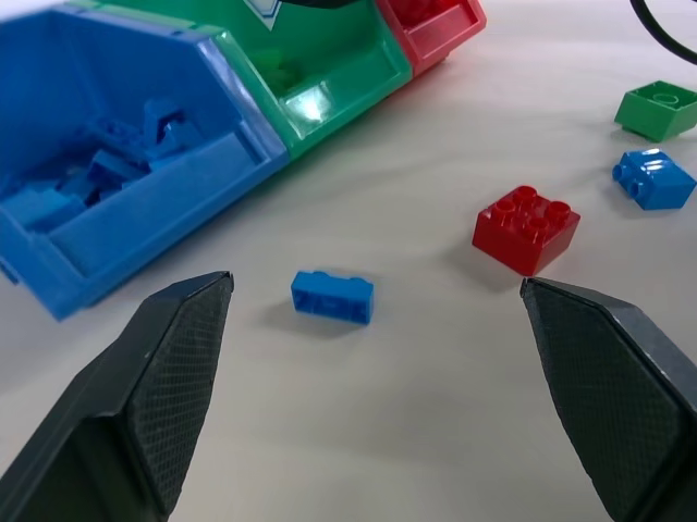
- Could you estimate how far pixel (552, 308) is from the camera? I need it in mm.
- 89 millimetres
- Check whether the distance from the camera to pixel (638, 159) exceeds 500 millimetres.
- No
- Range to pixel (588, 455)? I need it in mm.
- 74 millimetres
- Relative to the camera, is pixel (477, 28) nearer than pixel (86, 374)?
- No
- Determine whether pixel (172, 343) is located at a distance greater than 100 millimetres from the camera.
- No
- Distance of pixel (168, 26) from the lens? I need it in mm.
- 227 millimetres
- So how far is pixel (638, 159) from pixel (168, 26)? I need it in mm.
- 263 millimetres
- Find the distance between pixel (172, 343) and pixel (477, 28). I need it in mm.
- 389 millimetres
